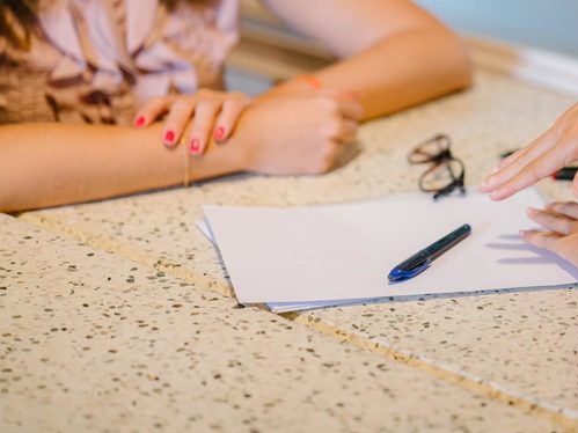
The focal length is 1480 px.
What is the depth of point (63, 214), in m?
1.355
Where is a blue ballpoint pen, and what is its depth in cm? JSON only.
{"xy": [427, 256], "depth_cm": 123.5}
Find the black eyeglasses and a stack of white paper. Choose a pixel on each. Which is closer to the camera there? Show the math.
Black eyeglasses: pixel (440, 167), depth ~ 145.1 cm
Stack of white paper: pixel (378, 246), depth ~ 127.6 cm
Comparison: 127.6 < 145.1
Closer: stack of white paper
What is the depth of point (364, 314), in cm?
116.9
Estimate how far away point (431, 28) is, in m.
1.669
